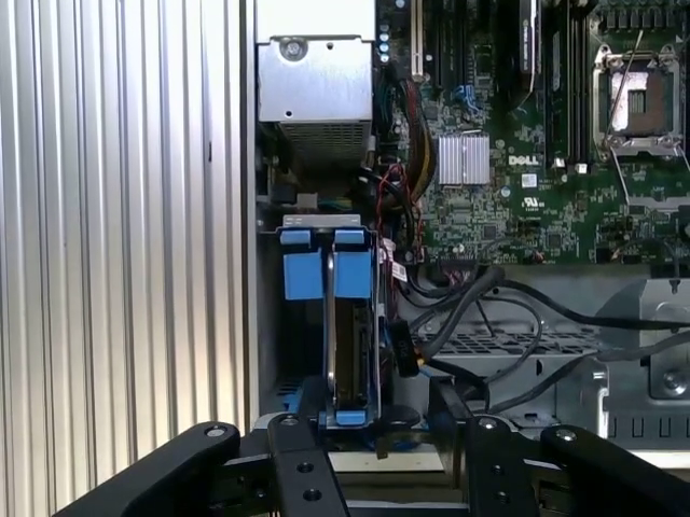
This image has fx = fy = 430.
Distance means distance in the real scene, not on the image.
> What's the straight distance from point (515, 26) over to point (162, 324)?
Approximately 15.4 inches.
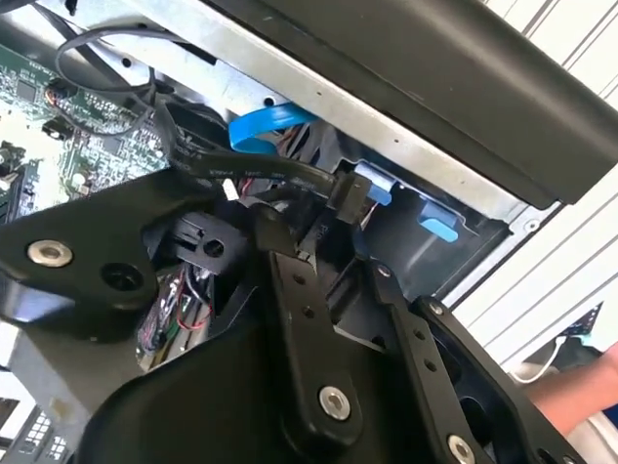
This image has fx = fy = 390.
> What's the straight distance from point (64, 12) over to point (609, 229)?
Approximately 16.6 inches.
